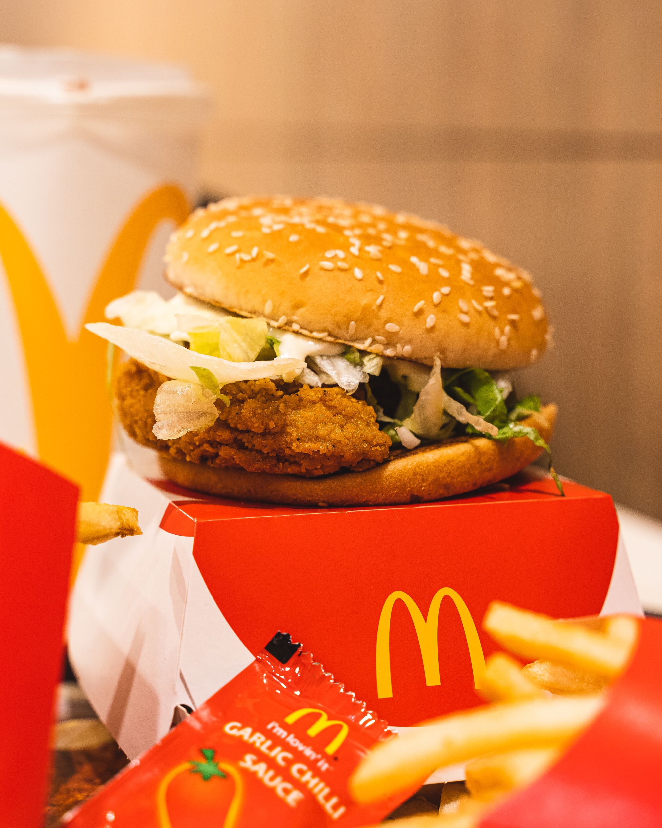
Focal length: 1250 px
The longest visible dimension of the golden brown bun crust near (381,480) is 3.8 inches.
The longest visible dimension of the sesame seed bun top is 4.0 inches.
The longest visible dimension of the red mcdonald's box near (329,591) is 5.5 inches.
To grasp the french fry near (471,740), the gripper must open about 0.3 inches.
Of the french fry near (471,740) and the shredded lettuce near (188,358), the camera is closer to the french fry.
